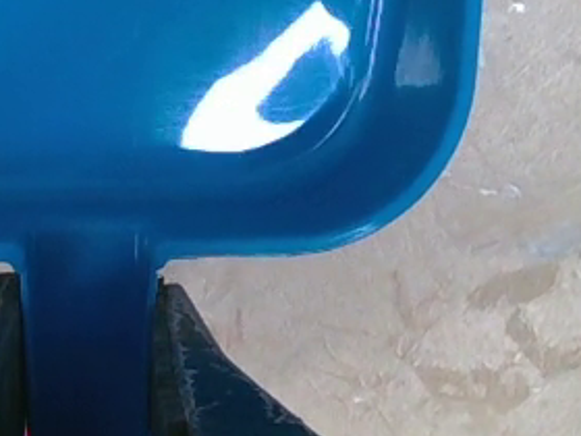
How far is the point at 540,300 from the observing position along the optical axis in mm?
202

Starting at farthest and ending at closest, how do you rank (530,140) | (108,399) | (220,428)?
(530,140), (108,399), (220,428)

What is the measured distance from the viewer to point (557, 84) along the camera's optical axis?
0.181 m

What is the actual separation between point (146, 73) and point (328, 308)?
71 millimetres

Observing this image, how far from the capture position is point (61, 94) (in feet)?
0.477

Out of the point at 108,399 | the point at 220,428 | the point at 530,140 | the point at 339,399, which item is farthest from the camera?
the point at 339,399

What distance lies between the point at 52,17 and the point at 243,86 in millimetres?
35

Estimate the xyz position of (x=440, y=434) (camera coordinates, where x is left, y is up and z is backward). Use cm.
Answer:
(-3.3, -4.9, -21.4)

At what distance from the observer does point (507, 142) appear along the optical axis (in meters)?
0.185

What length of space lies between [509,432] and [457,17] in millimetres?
112

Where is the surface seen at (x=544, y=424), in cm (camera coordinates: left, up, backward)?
(-5.6, -4.6, -21.7)

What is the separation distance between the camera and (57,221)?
0.439ft

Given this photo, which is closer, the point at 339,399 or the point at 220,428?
the point at 220,428

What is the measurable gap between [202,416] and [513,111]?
0.372ft

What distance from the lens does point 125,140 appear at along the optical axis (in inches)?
5.90

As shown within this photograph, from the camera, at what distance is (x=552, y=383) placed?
212 mm

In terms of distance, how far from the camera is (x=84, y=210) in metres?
0.139

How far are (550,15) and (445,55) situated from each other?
0.041 meters

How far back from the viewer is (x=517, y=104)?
18.1 centimetres

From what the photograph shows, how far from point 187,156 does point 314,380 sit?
0.233ft

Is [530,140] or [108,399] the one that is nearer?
[108,399]

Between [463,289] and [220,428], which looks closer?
[220,428]

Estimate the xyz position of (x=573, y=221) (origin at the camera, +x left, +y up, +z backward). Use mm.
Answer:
(-57, 0, -195)
